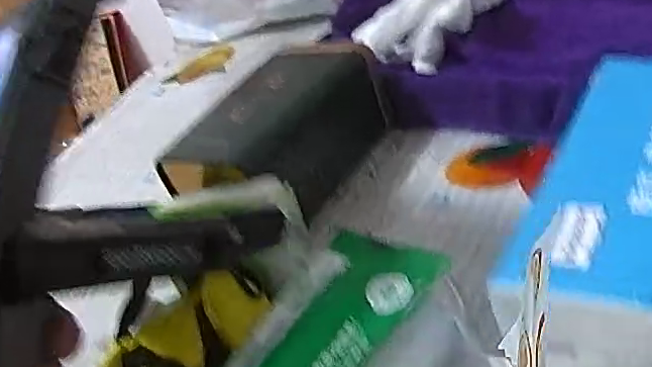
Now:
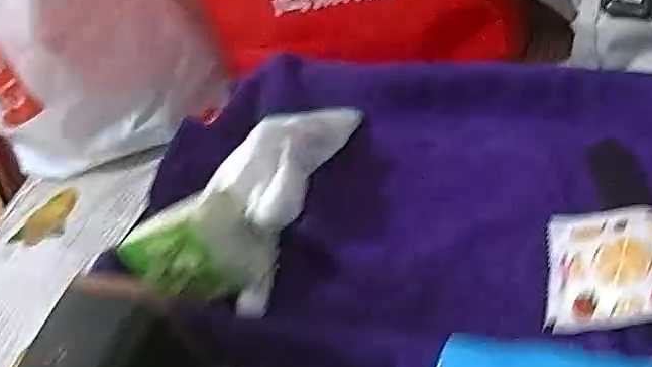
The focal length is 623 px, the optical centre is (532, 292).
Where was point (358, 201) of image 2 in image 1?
[509, 38]
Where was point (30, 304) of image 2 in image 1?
[191, 115]
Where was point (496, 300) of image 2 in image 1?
hidden
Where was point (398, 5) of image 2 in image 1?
out of view
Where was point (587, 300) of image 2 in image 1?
out of view
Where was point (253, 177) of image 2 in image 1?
out of view
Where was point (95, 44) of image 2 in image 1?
out of view
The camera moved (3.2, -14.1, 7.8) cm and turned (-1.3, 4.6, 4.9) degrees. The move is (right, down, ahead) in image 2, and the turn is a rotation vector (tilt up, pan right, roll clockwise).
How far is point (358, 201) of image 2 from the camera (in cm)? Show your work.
Match in image 1: (509, 38)
Lens distortion: too large to triangulate
Depth ~ 34.4 cm
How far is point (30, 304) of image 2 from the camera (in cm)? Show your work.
Match in image 1: (191, 115)
Lens distortion: too large to triangulate
Depth ~ 34.3 cm
